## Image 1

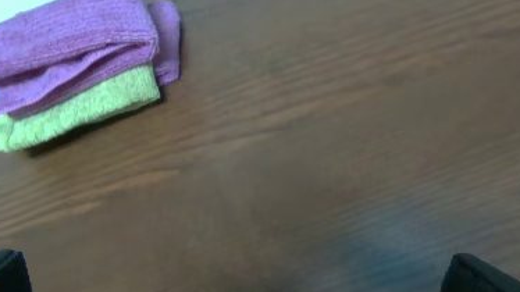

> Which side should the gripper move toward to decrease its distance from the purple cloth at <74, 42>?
left
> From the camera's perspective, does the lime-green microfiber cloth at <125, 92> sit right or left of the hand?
left
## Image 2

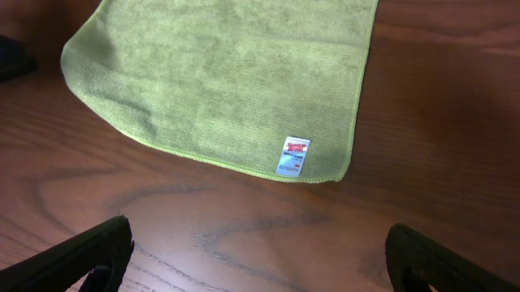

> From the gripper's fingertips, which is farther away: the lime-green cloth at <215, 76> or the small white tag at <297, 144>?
the lime-green cloth
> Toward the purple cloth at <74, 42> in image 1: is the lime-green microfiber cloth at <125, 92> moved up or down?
up
